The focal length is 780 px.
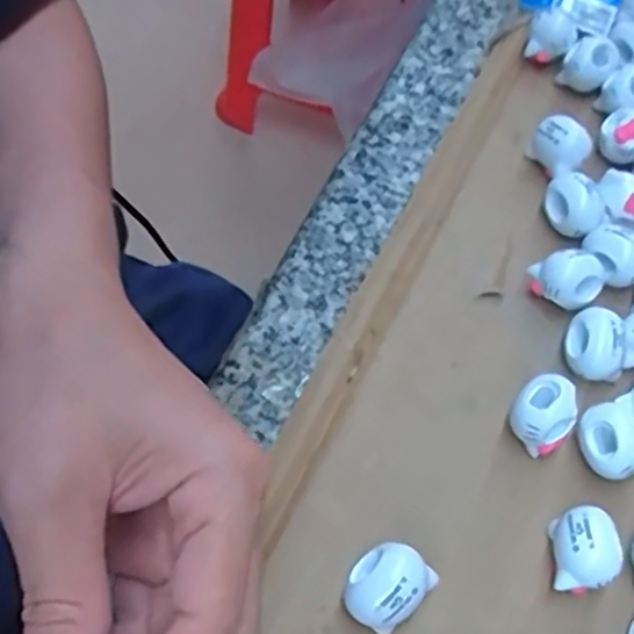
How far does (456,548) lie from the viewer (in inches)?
9.72

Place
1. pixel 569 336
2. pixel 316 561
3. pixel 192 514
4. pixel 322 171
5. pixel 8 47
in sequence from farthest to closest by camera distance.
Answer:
pixel 322 171
pixel 8 47
pixel 569 336
pixel 316 561
pixel 192 514

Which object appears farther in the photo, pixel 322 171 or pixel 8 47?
pixel 322 171

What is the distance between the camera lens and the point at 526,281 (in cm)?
29.3

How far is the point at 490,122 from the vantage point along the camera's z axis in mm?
341

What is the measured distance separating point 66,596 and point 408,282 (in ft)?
0.539

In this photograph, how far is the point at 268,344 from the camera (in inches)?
11.40

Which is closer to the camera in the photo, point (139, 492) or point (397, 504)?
point (139, 492)

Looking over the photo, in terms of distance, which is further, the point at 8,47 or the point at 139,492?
the point at 8,47

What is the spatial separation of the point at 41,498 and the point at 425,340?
0.476 feet

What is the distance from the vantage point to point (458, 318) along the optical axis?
28.9 cm

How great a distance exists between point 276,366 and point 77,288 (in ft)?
0.273

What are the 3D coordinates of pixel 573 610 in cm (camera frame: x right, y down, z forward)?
(8.2, 9.4, 23.6)

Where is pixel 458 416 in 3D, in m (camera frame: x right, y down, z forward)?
(0.050, 0.035, 0.269)

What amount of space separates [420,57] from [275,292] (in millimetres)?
141

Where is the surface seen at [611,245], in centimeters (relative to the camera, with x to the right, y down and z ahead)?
(11.2, -2.7, 28.7)

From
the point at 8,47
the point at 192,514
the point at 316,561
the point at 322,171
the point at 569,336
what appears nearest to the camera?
the point at 192,514

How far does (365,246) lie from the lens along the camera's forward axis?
313mm

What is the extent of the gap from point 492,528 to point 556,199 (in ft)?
0.434

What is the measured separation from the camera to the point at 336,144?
122.5cm

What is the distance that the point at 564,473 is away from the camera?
0.261 metres

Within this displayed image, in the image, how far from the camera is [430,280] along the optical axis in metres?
0.296

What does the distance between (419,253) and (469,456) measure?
84 mm
